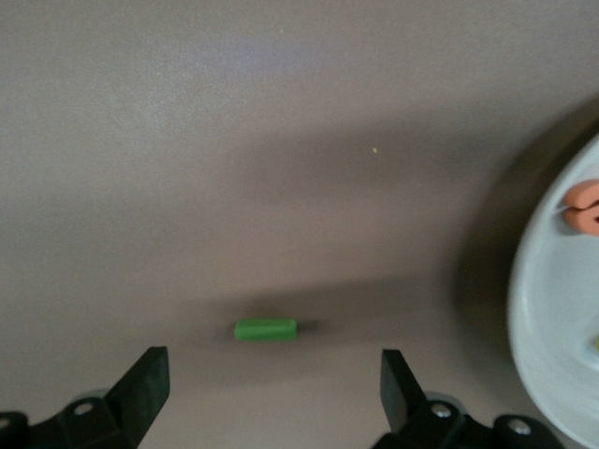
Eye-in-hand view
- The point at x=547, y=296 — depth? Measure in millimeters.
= 177
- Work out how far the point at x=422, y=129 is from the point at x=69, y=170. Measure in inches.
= 6.6
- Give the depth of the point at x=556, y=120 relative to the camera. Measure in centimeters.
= 16.0
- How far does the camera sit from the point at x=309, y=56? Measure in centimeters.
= 15.7
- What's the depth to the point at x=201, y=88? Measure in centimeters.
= 16.2
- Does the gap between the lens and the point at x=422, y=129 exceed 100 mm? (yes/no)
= yes
